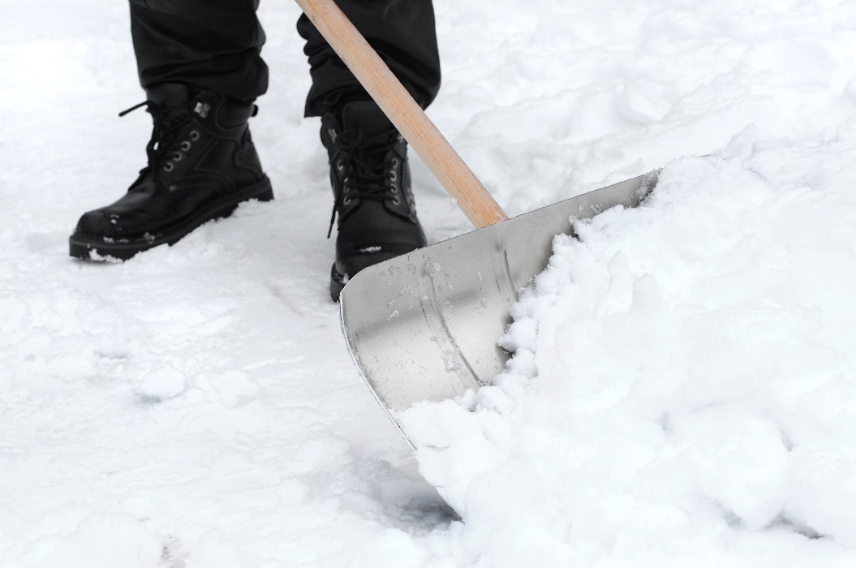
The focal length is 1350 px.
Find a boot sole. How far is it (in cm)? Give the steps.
Position in the image: (165, 235)
Edges: (75, 257), (273, 192)
Apparent span = sqrt((273 - 75)^2 + (257 - 192)^2) = 208 px
Physical span ≈ 32.5 cm
Distance from the camera = focal length * physical span / apparent span = 1350 * 32.5 / 208 = 210.9 cm
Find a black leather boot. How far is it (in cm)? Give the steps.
Position in the image: (179, 176)
Edges: (92, 258), (252, 105)
Apparent span = sqrt((252 - 92)^2 + (258 - 105)^2) = 221 px
Physical span ≈ 36.0 cm
Distance from the camera = focal length * physical span / apparent span = 1350 * 36.0 / 221 = 219.9 cm
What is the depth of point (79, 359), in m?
1.774
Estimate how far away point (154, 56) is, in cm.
214.6
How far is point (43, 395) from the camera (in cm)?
171.4
